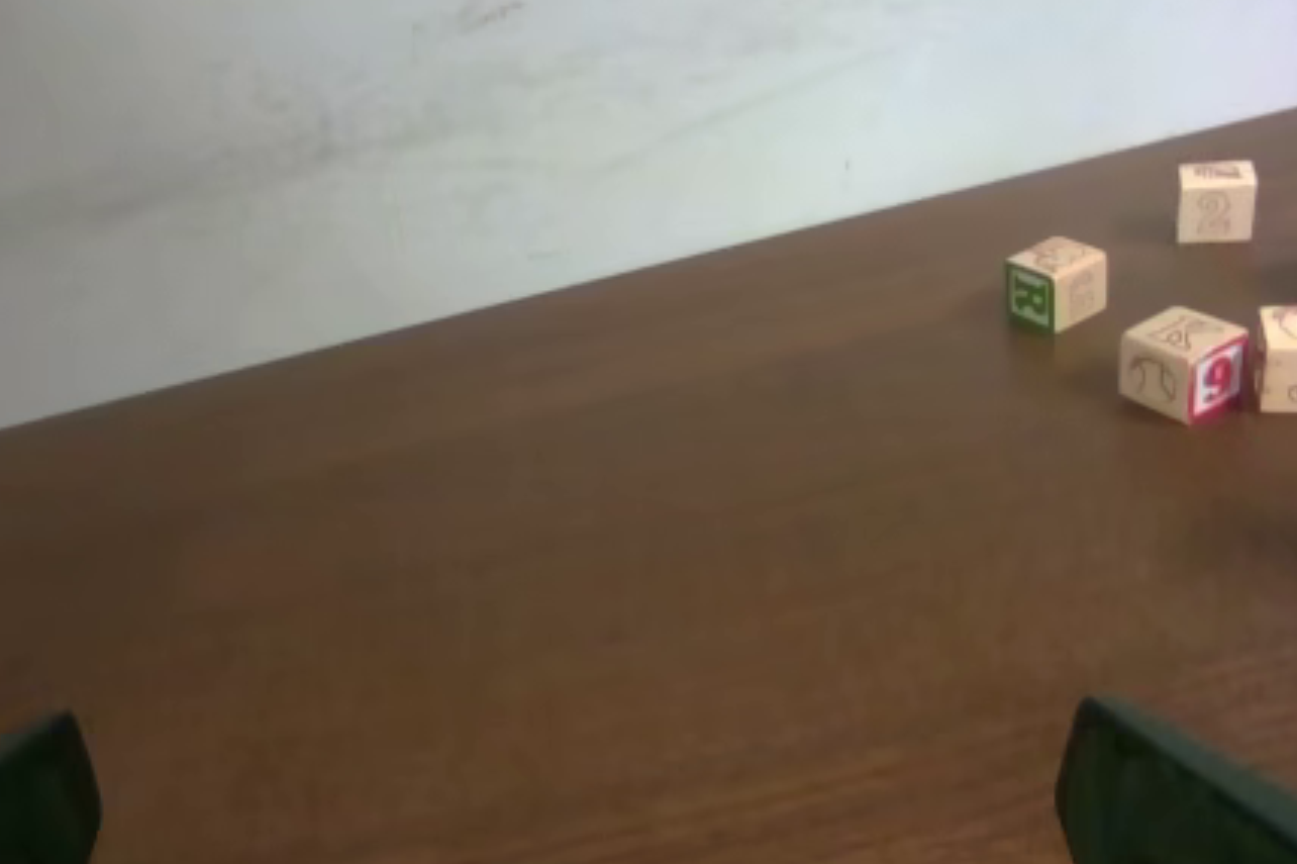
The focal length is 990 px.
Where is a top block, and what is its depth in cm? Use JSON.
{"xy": [1219, 183], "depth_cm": 46.3}
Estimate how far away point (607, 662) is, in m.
0.35
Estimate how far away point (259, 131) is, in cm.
57.8
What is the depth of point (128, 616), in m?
0.45
